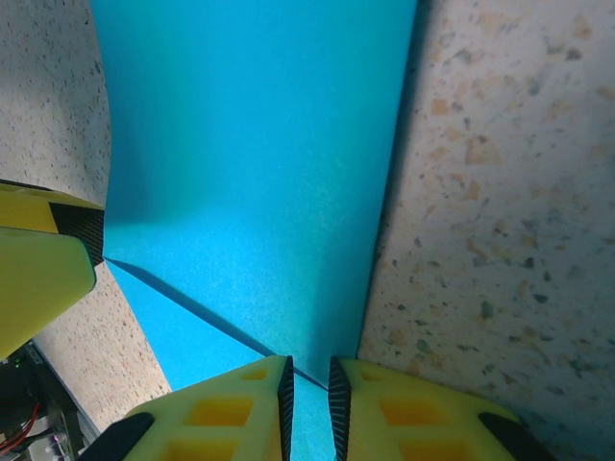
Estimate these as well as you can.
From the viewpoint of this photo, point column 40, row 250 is 8.8 cm away.
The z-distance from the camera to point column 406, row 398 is 6.9 cm.
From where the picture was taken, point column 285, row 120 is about 8.0 cm away.
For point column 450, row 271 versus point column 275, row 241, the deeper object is point column 275, row 241.
